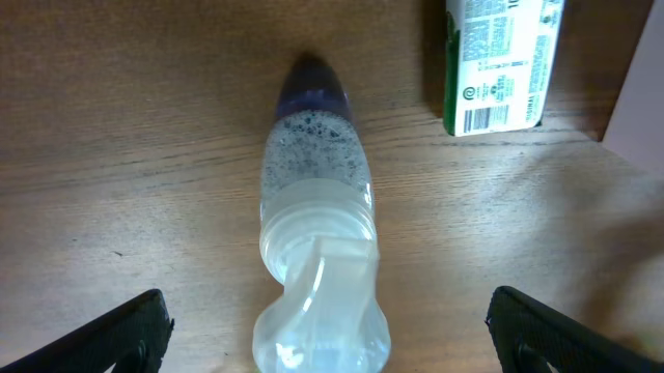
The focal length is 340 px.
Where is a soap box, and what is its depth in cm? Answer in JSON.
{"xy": [501, 30], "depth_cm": 17.4}
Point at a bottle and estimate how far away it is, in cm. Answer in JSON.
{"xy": [322, 333], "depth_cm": 9.2}
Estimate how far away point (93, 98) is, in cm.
21.1
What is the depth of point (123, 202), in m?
0.251
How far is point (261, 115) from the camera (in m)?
0.221
